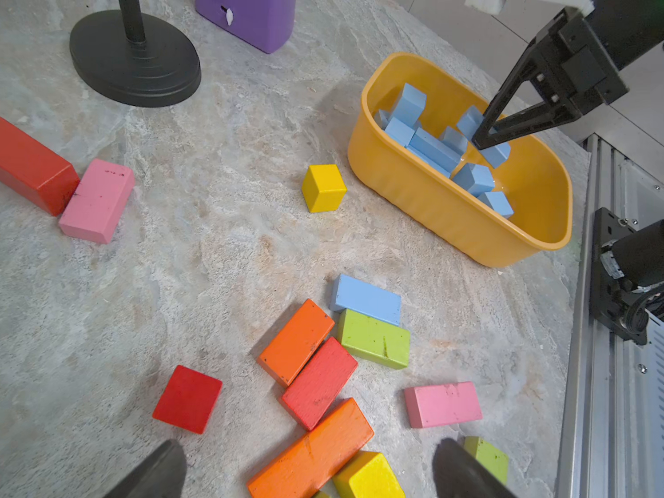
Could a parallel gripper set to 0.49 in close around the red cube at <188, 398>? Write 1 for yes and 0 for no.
0
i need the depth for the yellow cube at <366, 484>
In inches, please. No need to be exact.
~7 in
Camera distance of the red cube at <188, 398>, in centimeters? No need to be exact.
~17 cm
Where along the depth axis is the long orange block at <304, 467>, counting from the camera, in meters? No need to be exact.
~0.19 m
